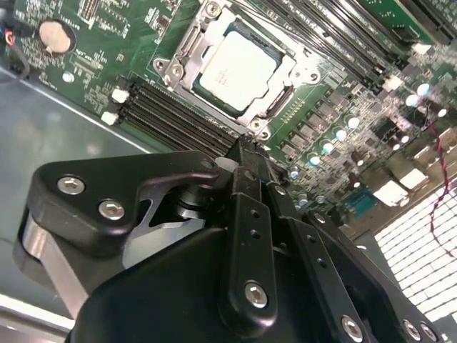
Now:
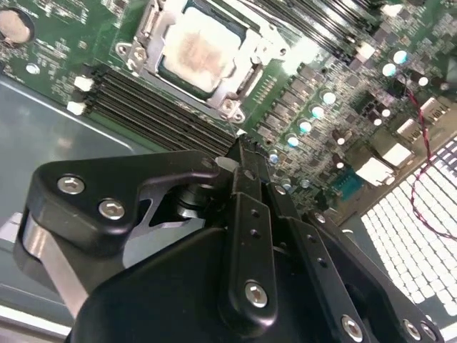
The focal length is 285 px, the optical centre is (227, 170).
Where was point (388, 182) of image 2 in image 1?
[401, 203]
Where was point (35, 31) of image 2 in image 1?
[75, 42]
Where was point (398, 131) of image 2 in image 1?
[415, 157]
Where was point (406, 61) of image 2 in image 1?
[427, 93]
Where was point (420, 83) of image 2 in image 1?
[440, 114]
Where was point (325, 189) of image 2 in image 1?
[339, 205]
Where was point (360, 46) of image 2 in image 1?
[388, 78]
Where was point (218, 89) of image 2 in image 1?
[249, 108]
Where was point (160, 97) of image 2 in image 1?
[191, 112]
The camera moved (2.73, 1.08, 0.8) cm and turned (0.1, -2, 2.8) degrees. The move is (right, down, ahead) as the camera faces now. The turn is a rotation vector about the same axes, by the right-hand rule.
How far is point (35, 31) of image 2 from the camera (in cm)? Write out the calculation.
In image 1: (75, 42)
Lens distortion: small
Corrected for the turn = (75, 42) rotated by (-0.1, 2, -2.8) degrees = (82, 52)
Parallax in x = 82 - 35 = 47 px
Pixels from centre = 82 - 227 = -145 px
Depth = (focal length * move right - pixels from centre * move ahead) / parallax = (285 * 2.73 - (-145) * 0.8) / 47 = (778.05 - (-116)) / 47 = 894.05 / 47 = 19.0 cm
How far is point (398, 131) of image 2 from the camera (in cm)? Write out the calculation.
In image 1: (415, 157)
Lens distortion: small
Corrected for the turn = (415, 157) rotated by (-0.1, 2, -2.8) degrees = (429, 148)
Parallax in x = 429 - 398 = 31 px
Pixels from centre = 429 - 227 = 202 px
Depth = (focal length * move right - pixels from centre * move ahead) / parallax = (285 * 2.73 - 202 * 0.8) / 31 = (778.05 - 161.6) / 31 = 616.45 / 31 = 19.9 cm
